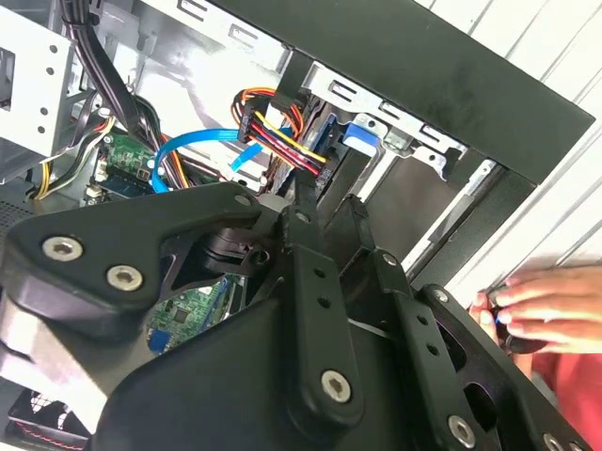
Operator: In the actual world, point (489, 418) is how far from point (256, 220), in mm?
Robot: 78 mm
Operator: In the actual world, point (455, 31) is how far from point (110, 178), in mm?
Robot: 306 mm
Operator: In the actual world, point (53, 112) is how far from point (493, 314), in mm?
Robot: 445 mm
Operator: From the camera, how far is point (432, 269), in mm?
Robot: 203 mm
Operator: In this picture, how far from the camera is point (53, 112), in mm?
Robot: 176 mm
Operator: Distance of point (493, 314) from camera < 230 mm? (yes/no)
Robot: No
